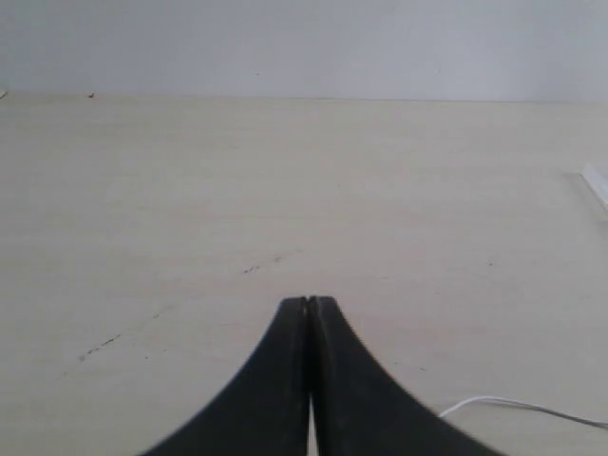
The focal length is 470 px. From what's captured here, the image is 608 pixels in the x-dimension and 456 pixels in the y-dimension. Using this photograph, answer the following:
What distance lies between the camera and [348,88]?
2.174 feet

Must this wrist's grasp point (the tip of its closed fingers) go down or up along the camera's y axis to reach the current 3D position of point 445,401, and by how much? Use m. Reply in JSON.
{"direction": "down", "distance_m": 0.087}

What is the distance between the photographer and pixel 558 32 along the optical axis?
2.065ft

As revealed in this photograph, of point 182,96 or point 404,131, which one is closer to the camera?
point 404,131

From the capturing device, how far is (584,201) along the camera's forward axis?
1.558ft

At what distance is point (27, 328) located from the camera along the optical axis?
32.5 cm

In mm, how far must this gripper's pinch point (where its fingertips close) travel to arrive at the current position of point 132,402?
211

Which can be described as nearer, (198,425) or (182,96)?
(198,425)

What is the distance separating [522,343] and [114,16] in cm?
57.1

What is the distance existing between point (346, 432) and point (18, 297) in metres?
0.358

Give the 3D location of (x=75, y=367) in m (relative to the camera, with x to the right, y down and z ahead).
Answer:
(-0.145, 0.102, 0.302)

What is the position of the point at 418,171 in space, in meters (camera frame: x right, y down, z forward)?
(0.128, -0.039, 0.513)

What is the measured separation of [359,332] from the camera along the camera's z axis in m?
0.330

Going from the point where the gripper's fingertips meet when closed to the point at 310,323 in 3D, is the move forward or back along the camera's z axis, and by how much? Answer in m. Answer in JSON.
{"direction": "back", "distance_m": 0.020}

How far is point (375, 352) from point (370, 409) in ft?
0.853

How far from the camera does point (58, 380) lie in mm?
293

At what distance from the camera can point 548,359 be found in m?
0.317

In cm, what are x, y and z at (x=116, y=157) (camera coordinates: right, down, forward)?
(-20.4, -5.5, 51.7)

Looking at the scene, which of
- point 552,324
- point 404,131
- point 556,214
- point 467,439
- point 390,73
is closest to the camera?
point 467,439

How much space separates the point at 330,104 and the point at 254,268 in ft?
1.131

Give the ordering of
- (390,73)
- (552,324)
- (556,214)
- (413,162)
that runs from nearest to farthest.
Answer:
(552,324), (556,214), (413,162), (390,73)

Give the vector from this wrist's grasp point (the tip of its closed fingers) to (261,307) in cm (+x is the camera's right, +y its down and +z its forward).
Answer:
(-3.1, 4.2, 22.6)

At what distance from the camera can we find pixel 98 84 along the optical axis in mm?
640

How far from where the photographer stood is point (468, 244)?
1.357ft

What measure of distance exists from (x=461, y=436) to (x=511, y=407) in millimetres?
266

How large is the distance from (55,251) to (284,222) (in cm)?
19.3
